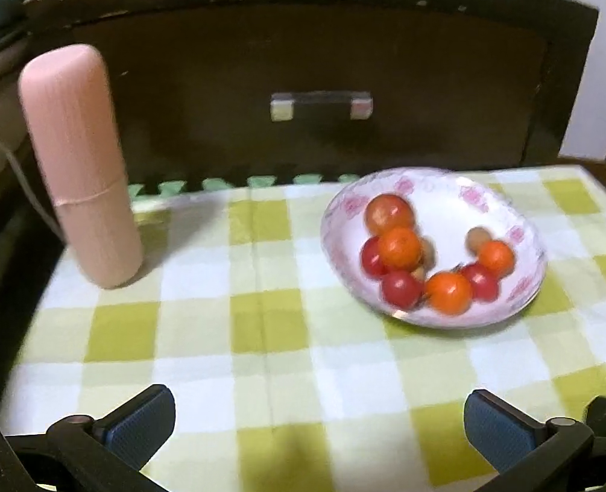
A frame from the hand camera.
In this photo, of the point at x=176, y=332 and the point at x=242, y=412, the more distant one is the point at x=176, y=332.
The point at x=477, y=365 sits 29 cm from the camera.
The point at x=365, y=199 sits 40 cm from the camera.
The distance separating the point at x=477, y=365 and the point at x=333, y=126 is roughly 26 cm.
The distance from the camera to the point at x=486, y=179 is 45 cm.
